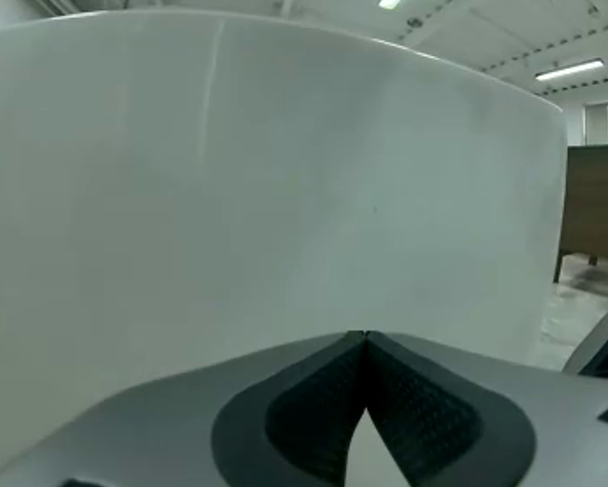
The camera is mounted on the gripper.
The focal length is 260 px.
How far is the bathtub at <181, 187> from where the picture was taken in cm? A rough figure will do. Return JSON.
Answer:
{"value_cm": 18}
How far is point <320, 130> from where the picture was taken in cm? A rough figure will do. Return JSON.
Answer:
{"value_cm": 17}
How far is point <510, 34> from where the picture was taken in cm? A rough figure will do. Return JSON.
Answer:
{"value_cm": 220}
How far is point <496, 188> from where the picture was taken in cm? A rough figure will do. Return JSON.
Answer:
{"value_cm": 20}
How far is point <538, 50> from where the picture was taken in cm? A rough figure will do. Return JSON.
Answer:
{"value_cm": 229}
